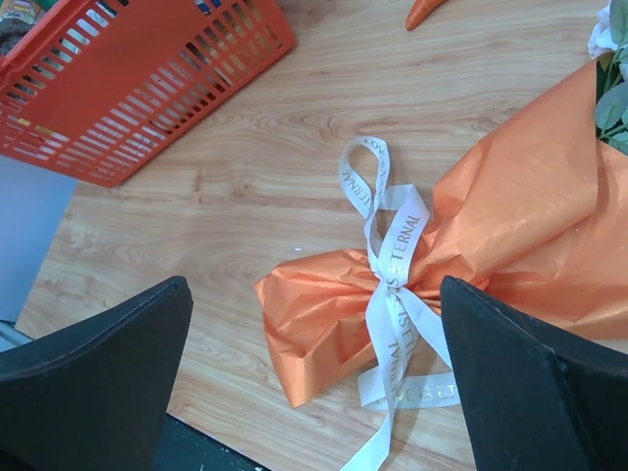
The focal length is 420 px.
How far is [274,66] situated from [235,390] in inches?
16.60

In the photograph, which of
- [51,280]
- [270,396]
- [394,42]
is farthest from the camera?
[51,280]

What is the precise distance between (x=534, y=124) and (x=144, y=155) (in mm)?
539

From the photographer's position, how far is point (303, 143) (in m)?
0.51

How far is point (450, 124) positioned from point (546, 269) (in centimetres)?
19.4

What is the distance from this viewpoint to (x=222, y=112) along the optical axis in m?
0.61

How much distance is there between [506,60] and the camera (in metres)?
0.41

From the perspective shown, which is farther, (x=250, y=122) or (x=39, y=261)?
(x=39, y=261)

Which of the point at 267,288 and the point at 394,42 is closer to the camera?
the point at 267,288

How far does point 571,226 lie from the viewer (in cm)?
26.7

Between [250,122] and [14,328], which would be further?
[14,328]

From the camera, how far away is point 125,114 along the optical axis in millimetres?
564

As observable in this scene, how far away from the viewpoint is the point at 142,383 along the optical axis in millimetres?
109

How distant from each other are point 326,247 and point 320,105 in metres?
0.19

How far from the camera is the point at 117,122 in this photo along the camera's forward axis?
1.868 feet

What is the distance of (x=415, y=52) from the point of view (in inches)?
18.44

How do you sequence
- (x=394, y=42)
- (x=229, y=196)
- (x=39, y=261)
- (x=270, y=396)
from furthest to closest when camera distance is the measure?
(x=39, y=261) > (x=229, y=196) > (x=394, y=42) > (x=270, y=396)

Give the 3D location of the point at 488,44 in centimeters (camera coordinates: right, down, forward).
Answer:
(17.6, -19.3, 42.3)

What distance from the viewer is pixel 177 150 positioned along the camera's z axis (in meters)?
0.64

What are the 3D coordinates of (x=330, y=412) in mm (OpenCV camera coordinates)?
(15, 159, 380)

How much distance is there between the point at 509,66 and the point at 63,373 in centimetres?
44.5

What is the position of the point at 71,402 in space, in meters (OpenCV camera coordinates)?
(-0.045, 0.031, 0.079)
